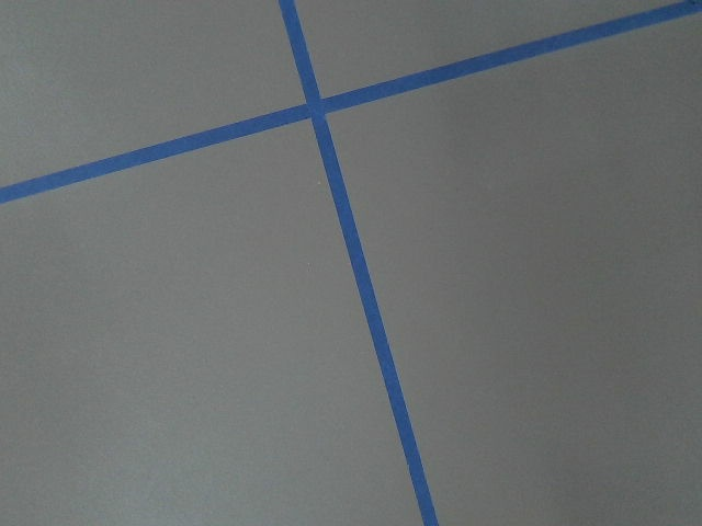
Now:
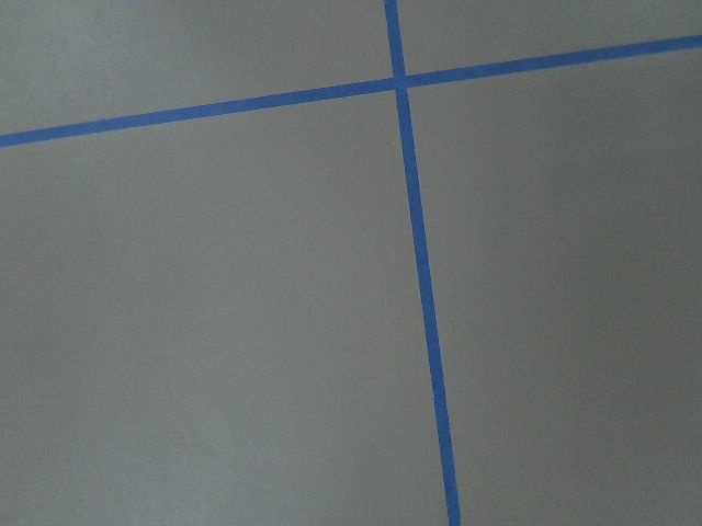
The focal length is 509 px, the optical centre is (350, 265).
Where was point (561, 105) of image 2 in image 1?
[500, 112]
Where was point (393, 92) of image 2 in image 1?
[308, 120]
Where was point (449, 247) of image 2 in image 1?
[398, 289]
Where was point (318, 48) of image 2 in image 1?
[213, 79]
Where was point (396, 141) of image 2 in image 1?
[321, 177]
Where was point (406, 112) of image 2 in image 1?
[327, 142]
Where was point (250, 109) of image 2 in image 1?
[143, 161]
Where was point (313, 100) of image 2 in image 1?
[216, 141]
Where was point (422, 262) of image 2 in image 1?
[371, 310]
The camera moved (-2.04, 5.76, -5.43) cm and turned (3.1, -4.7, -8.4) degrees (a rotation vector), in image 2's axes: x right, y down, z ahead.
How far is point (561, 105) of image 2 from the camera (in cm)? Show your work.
In image 1: (500, 112)
Lens distortion: small
With the camera's turn undone = (500, 112) rotated by (-3.1, 4.7, 8.4) degrees = (563, 164)
Parallax in y = 164 - 105 = 59 px
Pixels from centre = 164 - 265 = -101 px
Depth = (focal length · move down - pixels from centre · move ahead) / parallax = (509 · 5.76 - (-101) · (-5.43)) / 59 = (2931.84 - 548.43) / 59 = 2383.41 / 59 = 40.4 cm
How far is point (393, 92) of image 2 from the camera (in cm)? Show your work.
In image 1: (308, 120)
Lens distortion: small
With the camera's turn undone = (308, 120) rotated by (-3.1, 4.7, 8.4) degrees = (369, 148)
Parallax in y = 148 - 92 = 56 px
Pixels from centre = 148 - 265 = -117 px
Depth = (focal length · move down - pixels from centre · move ahead) / parallax = (509 · 5.76 - (-117) · (-5.43)) / 56 = (2931.84 - 635.31) / 56 = 2296.53 / 56 = 41.0 cm
